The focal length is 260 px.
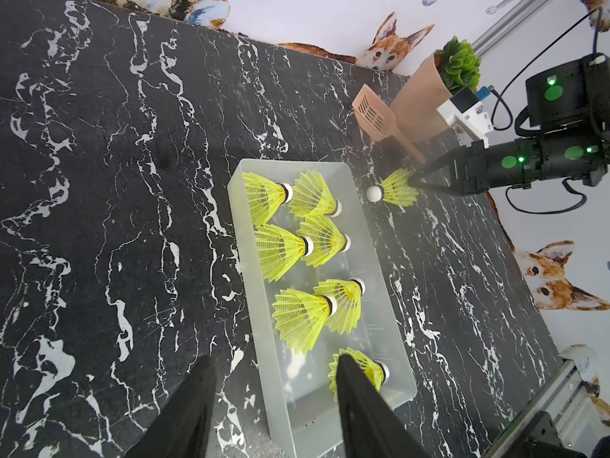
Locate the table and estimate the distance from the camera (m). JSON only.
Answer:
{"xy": [77, 198], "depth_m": 0.237}

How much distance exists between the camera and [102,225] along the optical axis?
0.242 meters

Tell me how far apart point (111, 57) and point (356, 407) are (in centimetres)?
42.6

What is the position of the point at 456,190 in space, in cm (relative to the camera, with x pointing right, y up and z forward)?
(21.6, 5.3, 39.6)

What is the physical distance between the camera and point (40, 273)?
206 mm

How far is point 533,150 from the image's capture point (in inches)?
13.98

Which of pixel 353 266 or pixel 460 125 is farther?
pixel 460 125

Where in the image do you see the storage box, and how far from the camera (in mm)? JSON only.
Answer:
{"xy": [316, 412], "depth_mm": 303}

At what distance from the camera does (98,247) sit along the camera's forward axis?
23.5 centimetres

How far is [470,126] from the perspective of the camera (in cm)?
40.0

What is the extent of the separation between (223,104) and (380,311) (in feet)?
1.151

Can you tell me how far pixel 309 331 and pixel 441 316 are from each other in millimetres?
303

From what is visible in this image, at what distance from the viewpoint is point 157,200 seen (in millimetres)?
278

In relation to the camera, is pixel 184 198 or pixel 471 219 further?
pixel 471 219

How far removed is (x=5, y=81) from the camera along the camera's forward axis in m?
0.230

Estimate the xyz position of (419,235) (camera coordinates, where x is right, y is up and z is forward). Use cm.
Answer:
(21.3, -1.1, 51.2)

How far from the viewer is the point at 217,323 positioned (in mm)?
275

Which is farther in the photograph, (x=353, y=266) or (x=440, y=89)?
(x=440, y=89)

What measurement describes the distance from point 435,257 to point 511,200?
35.5 cm
